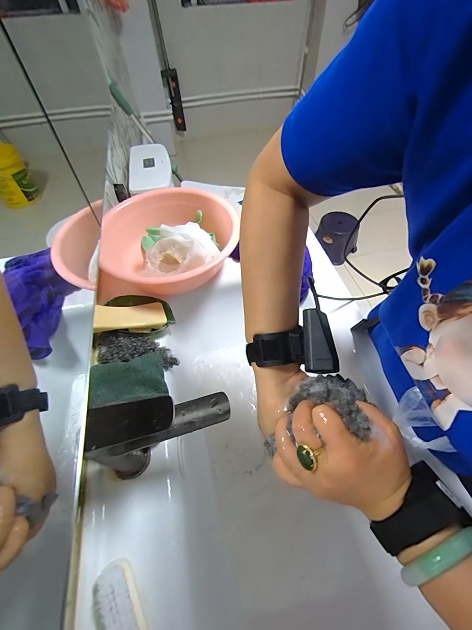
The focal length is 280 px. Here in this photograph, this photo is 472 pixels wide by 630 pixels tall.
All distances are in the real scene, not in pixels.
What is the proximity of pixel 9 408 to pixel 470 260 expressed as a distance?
0.41 metres

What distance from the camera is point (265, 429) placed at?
11.71 inches

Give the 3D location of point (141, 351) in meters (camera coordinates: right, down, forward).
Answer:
(-0.162, 0.062, 0.482)

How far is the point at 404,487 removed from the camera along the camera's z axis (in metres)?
0.23

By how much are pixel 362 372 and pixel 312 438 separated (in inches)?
10.66

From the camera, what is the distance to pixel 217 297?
61.8 cm

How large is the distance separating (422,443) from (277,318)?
0.21m

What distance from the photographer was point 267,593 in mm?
391

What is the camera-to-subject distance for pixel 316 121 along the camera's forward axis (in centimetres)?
25.4

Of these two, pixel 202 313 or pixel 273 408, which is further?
pixel 202 313

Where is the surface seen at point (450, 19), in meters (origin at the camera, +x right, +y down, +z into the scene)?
(0.113, -0.156, 0.149)

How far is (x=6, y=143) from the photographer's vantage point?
209.9 cm

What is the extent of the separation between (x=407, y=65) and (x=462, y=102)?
4.5 cm

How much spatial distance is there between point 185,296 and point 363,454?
1.501ft

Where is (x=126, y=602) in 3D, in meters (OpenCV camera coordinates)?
(-0.115, 0.301, 0.295)

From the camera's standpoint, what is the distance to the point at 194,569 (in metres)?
0.40

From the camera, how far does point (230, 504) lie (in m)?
0.47

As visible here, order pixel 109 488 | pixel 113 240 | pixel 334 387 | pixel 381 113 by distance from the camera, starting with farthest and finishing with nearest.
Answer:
pixel 113 240 → pixel 109 488 → pixel 334 387 → pixel 381 113

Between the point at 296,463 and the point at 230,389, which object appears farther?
the point at 230,389

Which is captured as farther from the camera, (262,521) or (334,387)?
(262,521)

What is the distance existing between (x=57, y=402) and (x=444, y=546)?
609mm

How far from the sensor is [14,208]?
2.20m

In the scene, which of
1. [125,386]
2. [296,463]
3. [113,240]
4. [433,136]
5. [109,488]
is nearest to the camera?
[433,136]
